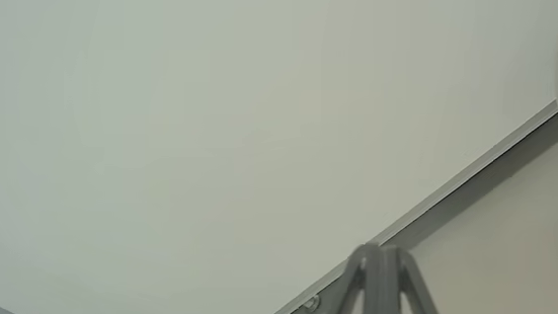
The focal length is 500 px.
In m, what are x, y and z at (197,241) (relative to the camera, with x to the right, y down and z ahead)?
(-0.118, 0.127, 0.756)

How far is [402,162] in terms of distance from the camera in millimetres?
694

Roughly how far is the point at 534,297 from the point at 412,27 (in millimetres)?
363

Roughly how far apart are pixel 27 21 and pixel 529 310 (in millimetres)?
663

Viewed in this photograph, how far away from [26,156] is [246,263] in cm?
32.6

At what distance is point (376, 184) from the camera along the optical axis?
2.337 ft

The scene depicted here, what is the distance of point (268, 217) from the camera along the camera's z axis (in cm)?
73.7

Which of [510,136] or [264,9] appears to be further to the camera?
[510,136]

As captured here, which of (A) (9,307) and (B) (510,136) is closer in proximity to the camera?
(B) (510,136)

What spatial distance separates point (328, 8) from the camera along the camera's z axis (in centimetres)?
59.9

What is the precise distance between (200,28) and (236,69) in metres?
0.060

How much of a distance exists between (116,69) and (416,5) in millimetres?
360

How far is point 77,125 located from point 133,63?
112 mm

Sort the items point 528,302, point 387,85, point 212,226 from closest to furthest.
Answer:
point 528,302 < point 387,85 < point 212,226

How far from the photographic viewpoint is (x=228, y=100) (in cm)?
65.3

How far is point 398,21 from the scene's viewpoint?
0.604 meters

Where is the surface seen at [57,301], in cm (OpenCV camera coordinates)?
(-34.0, 22.6, 80.7)

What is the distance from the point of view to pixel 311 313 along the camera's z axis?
88.6cm

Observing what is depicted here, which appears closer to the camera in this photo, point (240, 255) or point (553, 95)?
point (553, 95)

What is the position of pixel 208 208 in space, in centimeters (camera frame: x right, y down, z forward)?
(-9.9, 7.5, 73.0)

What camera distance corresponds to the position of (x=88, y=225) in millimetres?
740

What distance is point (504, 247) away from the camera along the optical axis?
642mm

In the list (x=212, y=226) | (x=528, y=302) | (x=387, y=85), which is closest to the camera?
(x=528, y=302)
